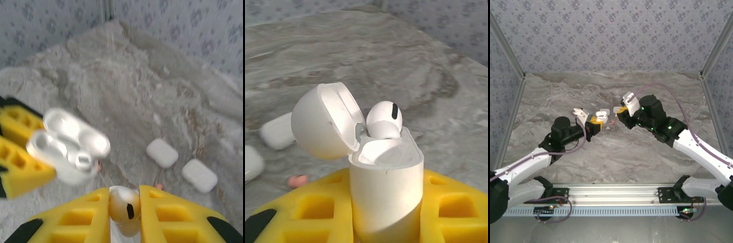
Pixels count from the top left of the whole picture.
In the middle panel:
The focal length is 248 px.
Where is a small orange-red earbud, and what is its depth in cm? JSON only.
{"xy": [296, 180], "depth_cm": 28.5}
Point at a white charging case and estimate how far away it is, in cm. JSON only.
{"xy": [387, 183], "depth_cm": 6.5}
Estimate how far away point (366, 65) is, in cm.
52.6
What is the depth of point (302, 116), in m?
0.078
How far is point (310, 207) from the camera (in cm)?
7.1
